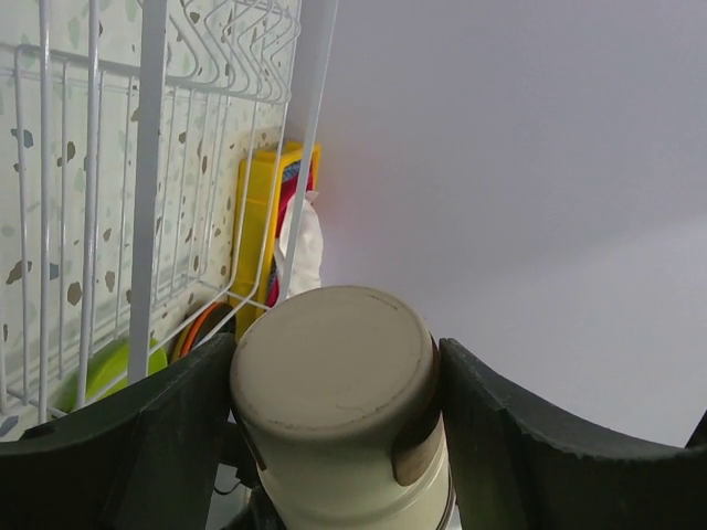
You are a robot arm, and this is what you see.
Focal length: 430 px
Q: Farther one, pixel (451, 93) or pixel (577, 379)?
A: pixel (577, 379)
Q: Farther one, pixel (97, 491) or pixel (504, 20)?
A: pixel (504, 20)
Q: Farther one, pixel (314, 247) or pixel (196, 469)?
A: pixel (314, 247)
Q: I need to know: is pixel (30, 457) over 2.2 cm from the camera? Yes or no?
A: yes
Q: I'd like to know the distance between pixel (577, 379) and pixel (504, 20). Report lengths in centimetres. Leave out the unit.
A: 68.9
